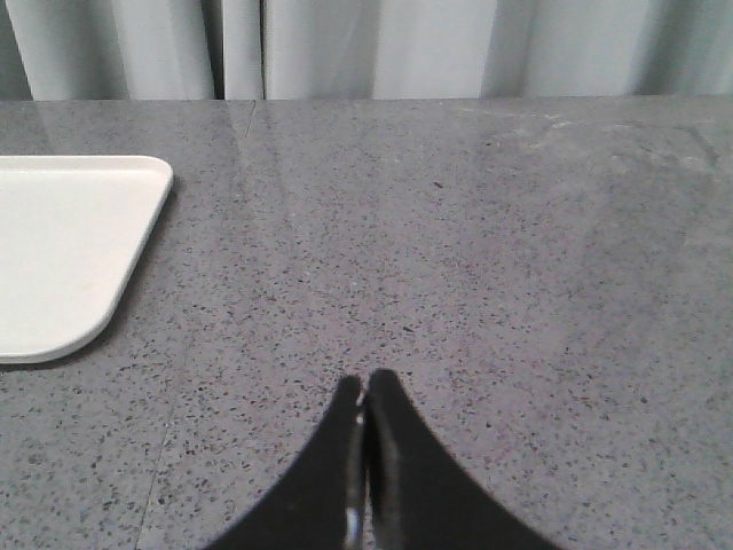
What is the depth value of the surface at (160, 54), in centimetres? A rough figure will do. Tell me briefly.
Close to 58 cm.
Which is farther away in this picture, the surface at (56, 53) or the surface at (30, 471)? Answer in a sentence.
That's the surface at (56, 53).
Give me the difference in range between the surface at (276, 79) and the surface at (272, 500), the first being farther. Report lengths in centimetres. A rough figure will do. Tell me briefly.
Roughly 53 cm.
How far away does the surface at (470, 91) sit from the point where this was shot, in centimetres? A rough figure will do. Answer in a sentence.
I'd estimate 63 cm.
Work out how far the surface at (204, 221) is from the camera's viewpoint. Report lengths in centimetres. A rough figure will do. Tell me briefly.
Estimated at 42 cm.
